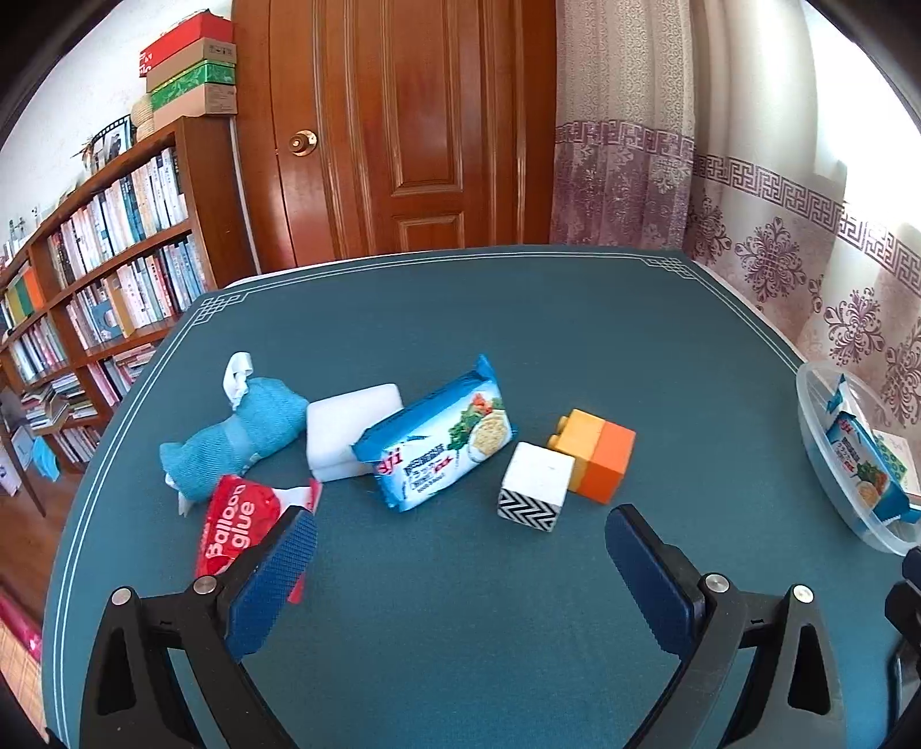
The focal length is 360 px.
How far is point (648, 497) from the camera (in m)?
0.18
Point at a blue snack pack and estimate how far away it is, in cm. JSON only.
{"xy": [430, 443], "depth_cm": 16.8}
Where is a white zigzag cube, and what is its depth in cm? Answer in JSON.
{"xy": [532, 495], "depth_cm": 15.5}
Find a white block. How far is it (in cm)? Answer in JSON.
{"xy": [337, 422], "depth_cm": 19.0}
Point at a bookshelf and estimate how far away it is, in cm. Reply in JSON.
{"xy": [216, 224], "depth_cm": 60.8}
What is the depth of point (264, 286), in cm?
40.0
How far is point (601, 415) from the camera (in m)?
0.23
